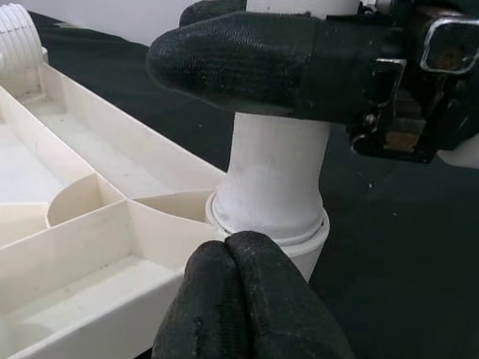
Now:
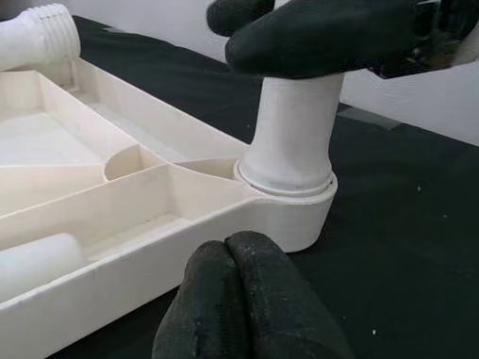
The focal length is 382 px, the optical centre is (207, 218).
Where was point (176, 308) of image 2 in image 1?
on the gripper
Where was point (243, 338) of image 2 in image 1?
on the gripper
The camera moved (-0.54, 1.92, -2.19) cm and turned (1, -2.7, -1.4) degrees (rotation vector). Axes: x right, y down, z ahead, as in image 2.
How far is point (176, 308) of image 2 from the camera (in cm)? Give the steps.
Same point in image 1: it moves with the camera, so can't triangulate
Estimated depth ~ 7.0 cm
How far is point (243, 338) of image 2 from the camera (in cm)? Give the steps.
Same point in image 1: it moves with the camera, so can't triangulate
Estimated depth ~ 6.2 cm
